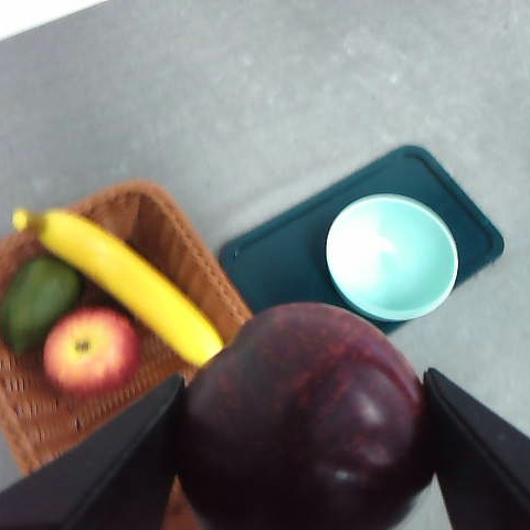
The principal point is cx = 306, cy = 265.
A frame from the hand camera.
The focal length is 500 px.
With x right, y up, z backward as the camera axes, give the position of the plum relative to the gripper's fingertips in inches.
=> (0.0, 0.1, 1.2)
